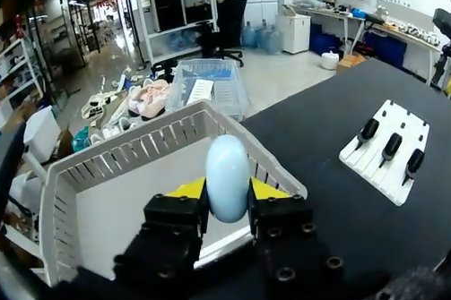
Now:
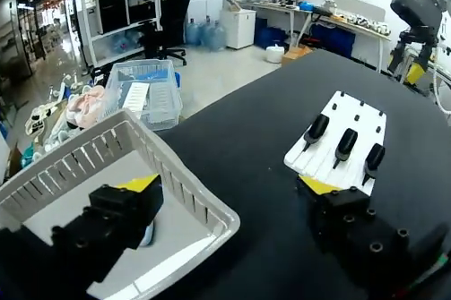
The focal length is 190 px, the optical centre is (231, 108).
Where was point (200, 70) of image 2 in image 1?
[257, 72]
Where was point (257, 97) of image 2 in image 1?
[317, 99]
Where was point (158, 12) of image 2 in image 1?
[214, 13]
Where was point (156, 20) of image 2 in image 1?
[213, 21]
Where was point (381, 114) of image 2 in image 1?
[425, 124]
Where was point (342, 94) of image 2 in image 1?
[392, 103]
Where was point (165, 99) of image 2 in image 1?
[230, 96]
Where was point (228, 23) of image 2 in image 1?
[284, 28]
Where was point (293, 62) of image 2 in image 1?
[348, 70]
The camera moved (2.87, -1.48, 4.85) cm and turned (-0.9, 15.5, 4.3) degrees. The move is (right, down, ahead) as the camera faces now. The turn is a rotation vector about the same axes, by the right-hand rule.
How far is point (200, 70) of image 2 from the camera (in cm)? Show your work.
Same point in image 1: (257, 72)
Lens distortion: small
Corrected for the turn = (257, 72) rotated by (0.9, -15.5, -4.3) degrees = (202, 69)
Parallax in x = 202 - 200 = 2 px, too small to triangulate
Depth by eye ≈ 231.6 cm
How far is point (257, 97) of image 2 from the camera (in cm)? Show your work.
Same point in image 1: (317, 99)
Lens distortion: too large to triangulate
Depth by eye ≈ 43.4 cm
